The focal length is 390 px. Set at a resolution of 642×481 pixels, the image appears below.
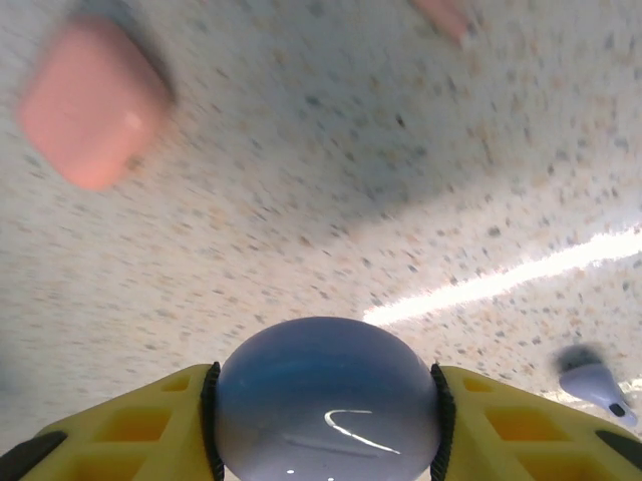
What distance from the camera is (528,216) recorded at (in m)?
0.13

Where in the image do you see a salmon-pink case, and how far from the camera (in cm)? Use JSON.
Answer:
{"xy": [90, 100], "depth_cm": 13.0}

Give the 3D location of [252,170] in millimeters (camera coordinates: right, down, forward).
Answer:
(-26, -28, 147)

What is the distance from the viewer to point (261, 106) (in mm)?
135

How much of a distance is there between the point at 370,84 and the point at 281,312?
9.9cm

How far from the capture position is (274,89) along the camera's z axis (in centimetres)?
13.2

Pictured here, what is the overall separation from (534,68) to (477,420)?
9.6 cm

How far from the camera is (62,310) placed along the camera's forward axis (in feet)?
0.71

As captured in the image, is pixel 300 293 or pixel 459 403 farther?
pixel 300 293

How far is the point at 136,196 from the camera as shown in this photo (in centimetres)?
16.7

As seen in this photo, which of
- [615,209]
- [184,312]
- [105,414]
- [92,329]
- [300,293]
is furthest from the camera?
[92,329]

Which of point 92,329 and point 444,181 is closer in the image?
point 444,181

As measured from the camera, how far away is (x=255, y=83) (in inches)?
5.21

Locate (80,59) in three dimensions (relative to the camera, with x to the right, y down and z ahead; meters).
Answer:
(-0.077, -0.059, 0.124)

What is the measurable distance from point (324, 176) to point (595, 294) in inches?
3.92

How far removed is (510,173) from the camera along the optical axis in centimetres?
12.2

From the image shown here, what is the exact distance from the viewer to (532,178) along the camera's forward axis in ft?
0.40

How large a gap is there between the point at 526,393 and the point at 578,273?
73 millimetres

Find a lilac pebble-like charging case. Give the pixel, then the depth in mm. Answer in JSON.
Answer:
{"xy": [326, 396], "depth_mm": 72}
